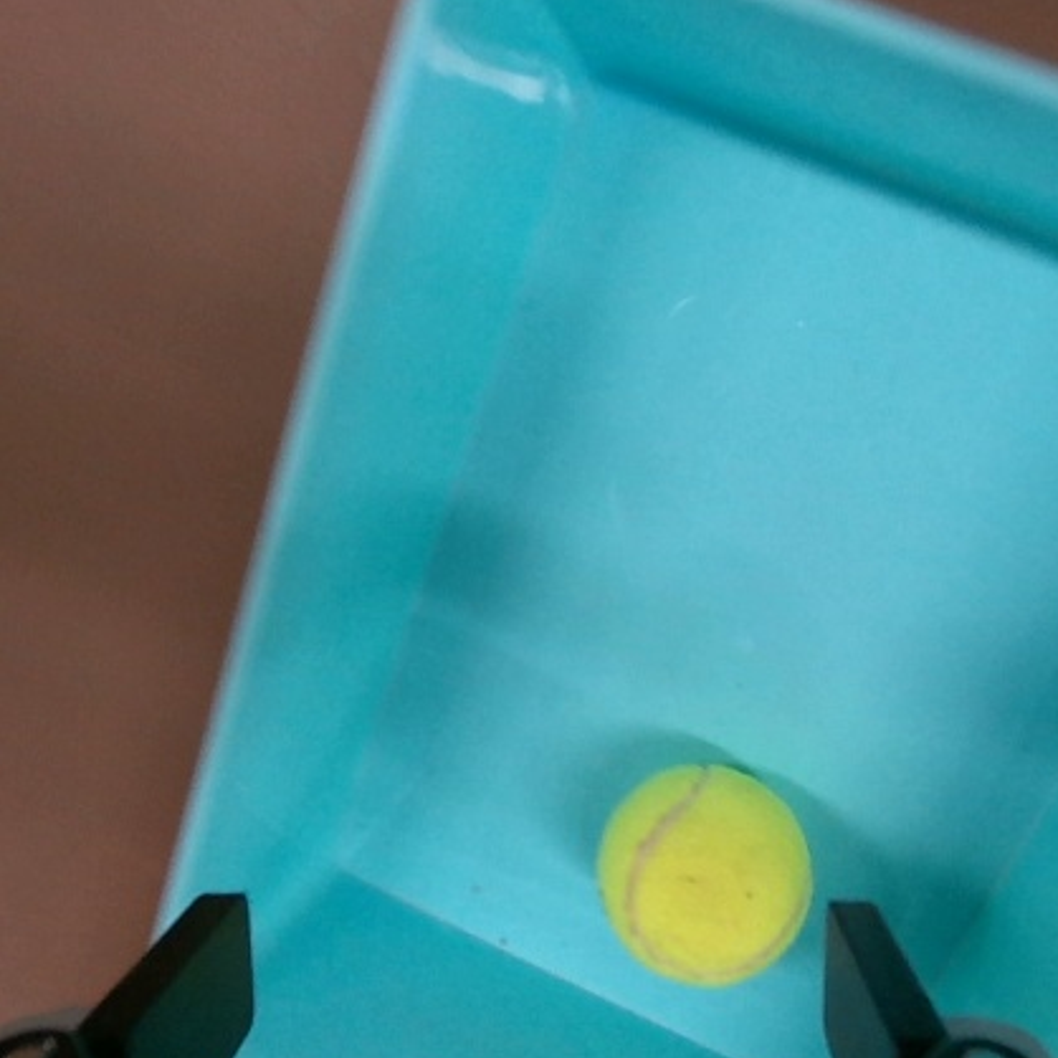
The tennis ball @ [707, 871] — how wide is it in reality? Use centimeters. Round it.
7 centimeters
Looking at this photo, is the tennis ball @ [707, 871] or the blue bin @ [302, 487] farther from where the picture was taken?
The tennis ball
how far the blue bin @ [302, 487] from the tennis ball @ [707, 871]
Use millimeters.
159 millimeters
